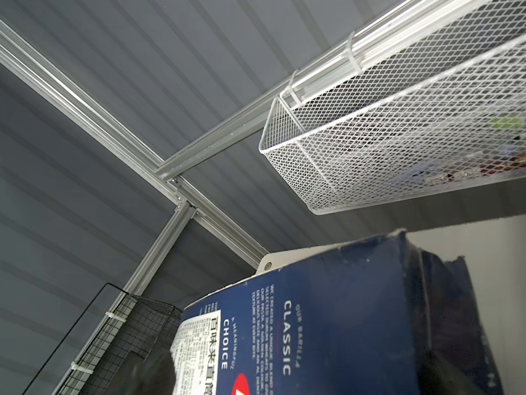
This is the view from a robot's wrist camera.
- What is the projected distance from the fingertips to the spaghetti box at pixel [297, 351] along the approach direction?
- 0.9 cm.
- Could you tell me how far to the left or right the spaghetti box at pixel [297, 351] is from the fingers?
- 0.2 cm right.
